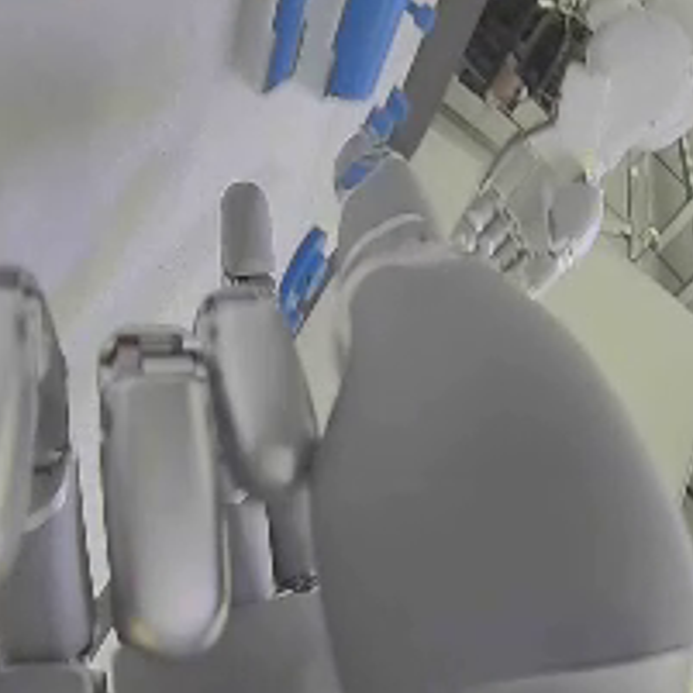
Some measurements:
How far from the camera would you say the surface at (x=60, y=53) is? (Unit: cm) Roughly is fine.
7
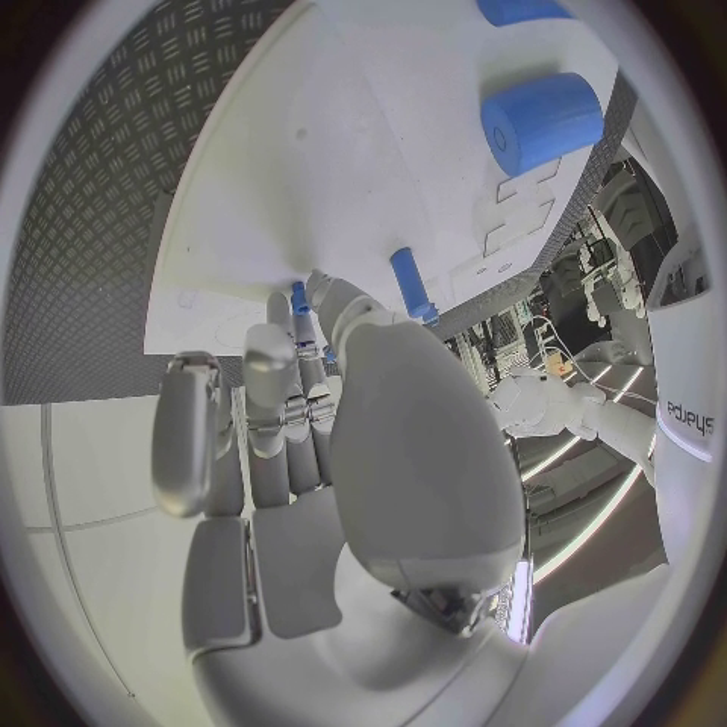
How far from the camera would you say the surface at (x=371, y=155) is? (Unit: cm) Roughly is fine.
8
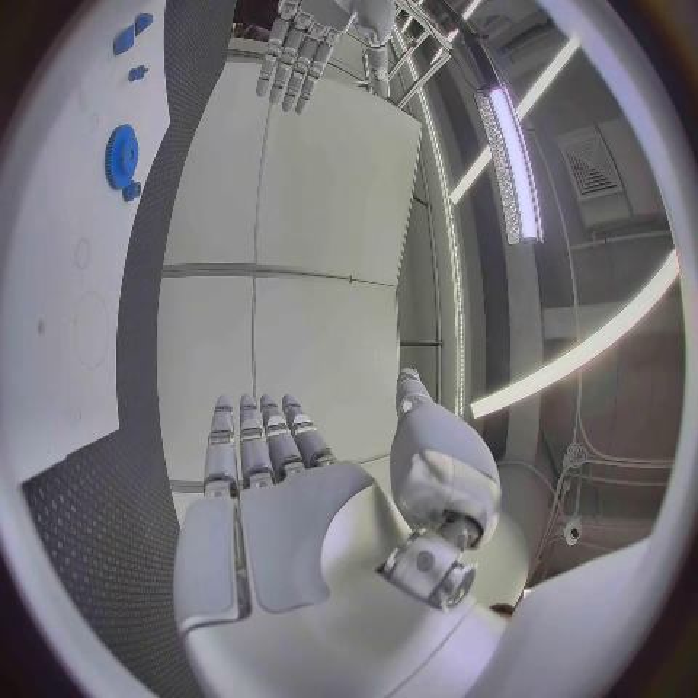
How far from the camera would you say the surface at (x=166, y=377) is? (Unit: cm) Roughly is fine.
58
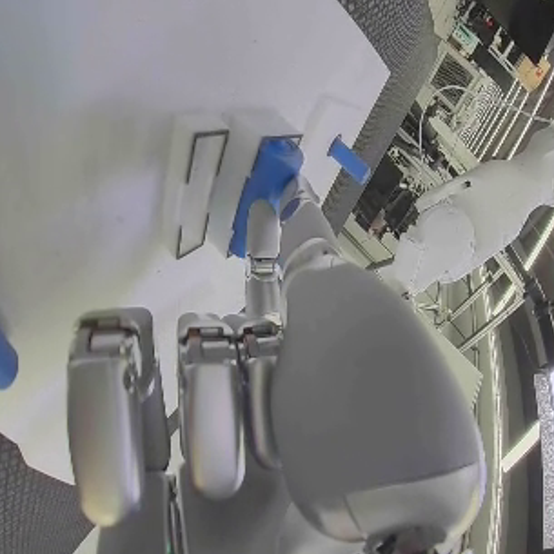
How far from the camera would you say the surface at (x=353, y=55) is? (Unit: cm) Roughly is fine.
16
